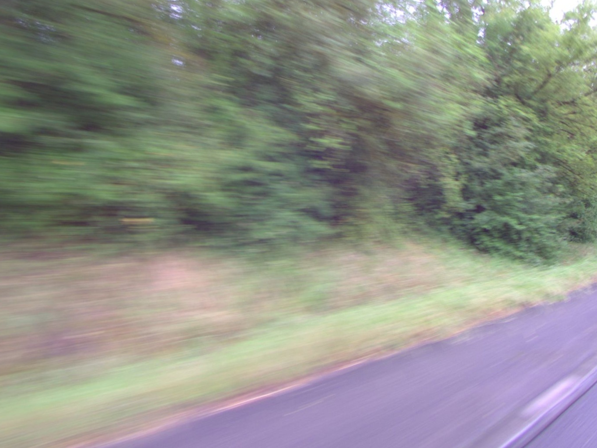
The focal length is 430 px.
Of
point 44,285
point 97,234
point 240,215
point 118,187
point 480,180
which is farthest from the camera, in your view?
point 480,180

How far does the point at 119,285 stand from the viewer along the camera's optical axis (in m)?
5.05

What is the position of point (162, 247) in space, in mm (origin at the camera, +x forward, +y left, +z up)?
(5952, 1867, -313)

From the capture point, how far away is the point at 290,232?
6.52m

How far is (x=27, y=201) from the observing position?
5.29 meters

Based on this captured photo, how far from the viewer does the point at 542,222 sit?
39.2ft

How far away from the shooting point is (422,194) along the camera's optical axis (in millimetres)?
12236

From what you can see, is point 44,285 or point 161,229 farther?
point 161,229

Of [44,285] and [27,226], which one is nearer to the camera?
[44,285]

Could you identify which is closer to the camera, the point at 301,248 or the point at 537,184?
the point at 301,248

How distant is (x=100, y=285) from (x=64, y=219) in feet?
4.73

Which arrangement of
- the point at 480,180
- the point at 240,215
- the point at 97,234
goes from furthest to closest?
the point at 480,180
the point at 240,215
the point at 97,234

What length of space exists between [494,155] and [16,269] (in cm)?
1076

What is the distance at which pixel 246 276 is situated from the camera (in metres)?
6.04

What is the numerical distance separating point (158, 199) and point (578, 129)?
15.3m

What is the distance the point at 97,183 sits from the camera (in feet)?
17.3

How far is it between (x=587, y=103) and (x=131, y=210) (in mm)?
13261

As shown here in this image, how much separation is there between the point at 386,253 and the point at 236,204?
144 inches

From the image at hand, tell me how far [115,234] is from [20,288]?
3.96ft

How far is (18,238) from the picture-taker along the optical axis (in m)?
4.98

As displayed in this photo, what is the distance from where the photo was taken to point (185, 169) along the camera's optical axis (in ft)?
18.4

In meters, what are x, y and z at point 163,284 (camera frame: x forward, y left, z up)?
(5.34, 1.66, -0.71)

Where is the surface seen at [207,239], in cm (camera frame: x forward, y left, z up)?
(662, 139, -22)
